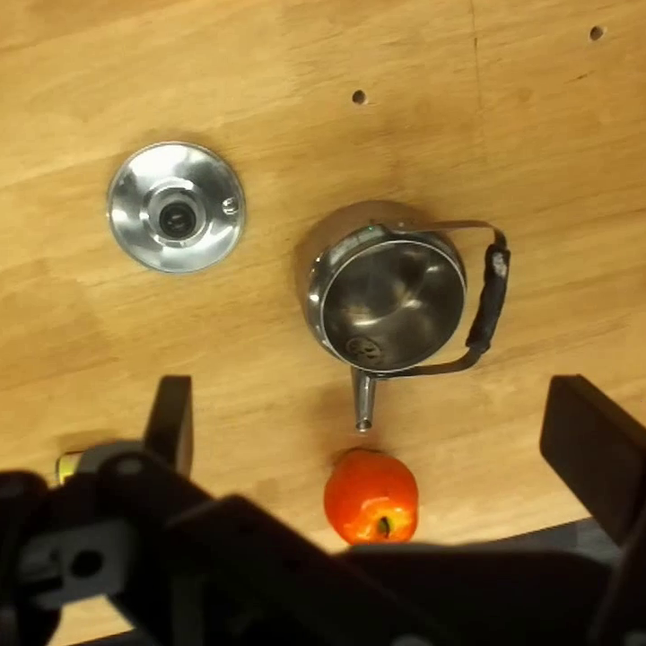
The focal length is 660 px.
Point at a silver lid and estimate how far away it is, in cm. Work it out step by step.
Pixel: (175, 209)
Edges: (107, 207), (244, 207)
Size in pixels = 244 - 107 = 137 px
Actual size ≈ 9.4 cm
Depth = focal length * actual size / size in pixels = 660 * 9.4 / 137 = 45.3 cm
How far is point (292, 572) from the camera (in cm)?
8.2
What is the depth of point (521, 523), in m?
0.639
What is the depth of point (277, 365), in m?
0.536
